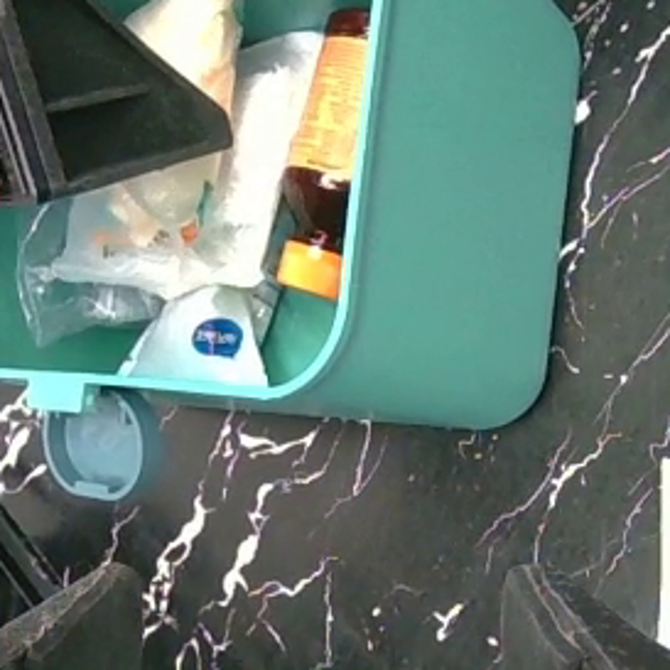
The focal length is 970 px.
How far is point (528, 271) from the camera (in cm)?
30.9
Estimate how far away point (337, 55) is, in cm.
33.7
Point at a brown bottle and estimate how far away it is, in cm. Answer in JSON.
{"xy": [317, 175], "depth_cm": 34.0}
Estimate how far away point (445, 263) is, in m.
0.264
